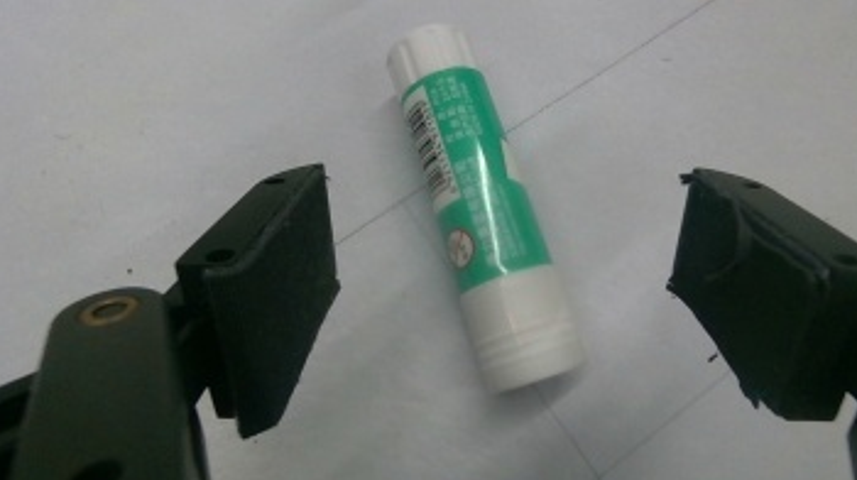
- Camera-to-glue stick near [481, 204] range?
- Approximately 12.9 cm.
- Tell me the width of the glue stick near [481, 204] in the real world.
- Roughly 2.3 cm.
